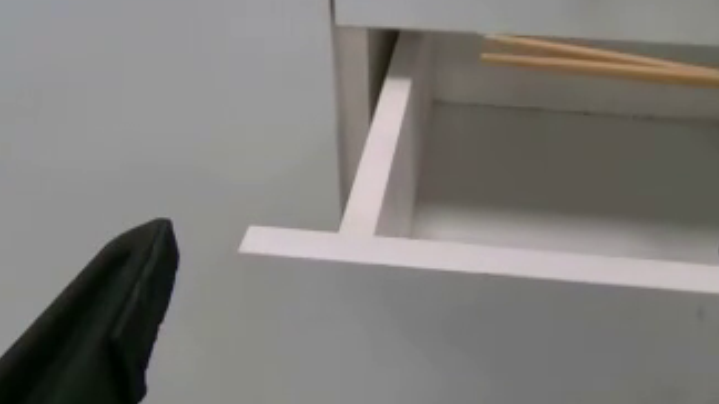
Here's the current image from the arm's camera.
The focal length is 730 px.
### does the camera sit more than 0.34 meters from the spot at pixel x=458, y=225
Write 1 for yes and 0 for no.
1

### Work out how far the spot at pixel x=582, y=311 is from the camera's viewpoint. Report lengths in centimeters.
Around 28.9 centimeters

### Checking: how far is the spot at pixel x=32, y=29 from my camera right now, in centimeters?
Around 51.1 centimeters

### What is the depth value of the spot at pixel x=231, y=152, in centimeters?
Around 53.8 centimeters

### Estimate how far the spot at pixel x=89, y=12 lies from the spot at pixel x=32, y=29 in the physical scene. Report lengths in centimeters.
Around 4.7 centimeters

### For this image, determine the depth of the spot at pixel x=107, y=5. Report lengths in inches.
Around 19.4 inches

